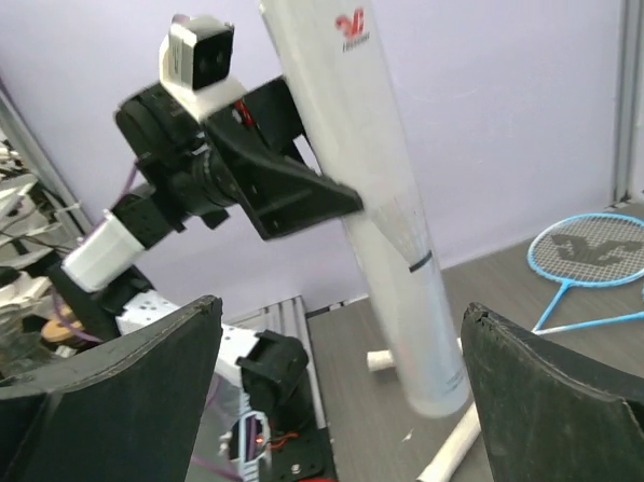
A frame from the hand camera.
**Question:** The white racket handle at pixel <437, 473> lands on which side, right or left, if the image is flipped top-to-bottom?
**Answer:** right

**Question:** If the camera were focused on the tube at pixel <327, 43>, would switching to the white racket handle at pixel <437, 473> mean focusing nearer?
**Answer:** no

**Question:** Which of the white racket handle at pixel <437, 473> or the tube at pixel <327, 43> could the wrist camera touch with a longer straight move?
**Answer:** the white racket handle

